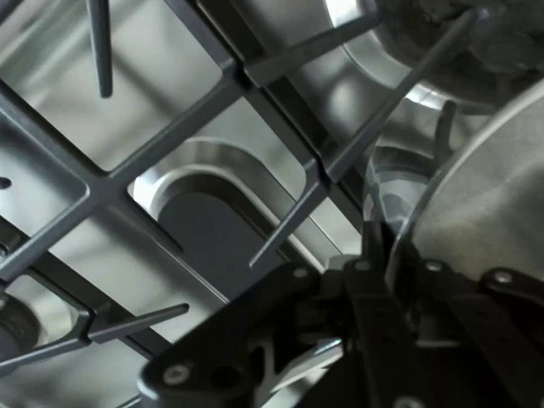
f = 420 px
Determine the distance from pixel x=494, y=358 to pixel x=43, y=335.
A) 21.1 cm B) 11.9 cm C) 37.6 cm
C

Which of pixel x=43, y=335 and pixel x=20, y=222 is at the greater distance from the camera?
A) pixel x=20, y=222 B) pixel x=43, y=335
B

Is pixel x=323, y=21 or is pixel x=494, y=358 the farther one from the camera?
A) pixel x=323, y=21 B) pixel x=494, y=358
A

